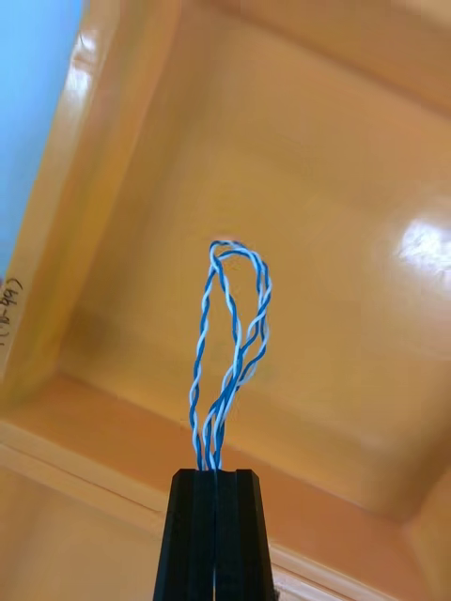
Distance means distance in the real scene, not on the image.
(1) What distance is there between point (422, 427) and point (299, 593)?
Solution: roughly 14 centimeters
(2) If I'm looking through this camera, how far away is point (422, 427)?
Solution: 27 centimeters or so.
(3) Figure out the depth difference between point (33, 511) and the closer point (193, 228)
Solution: Roughly 7 centimeters farther from the camera.
